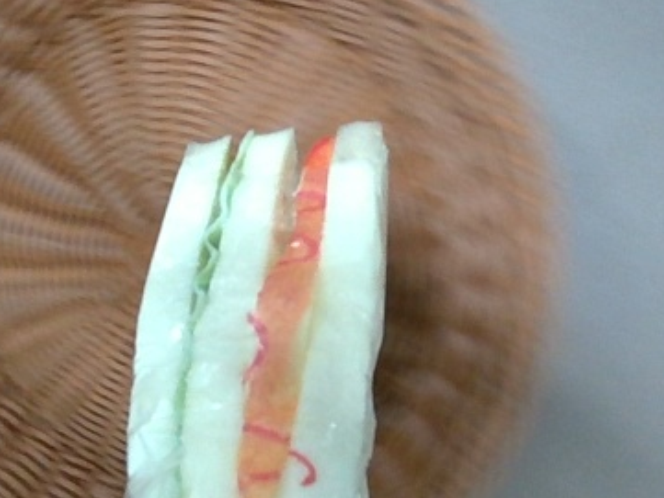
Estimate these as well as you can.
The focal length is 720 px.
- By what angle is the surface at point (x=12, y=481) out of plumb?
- 36°.
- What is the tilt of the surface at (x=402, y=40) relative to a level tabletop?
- 63°.
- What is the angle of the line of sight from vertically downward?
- 11°.
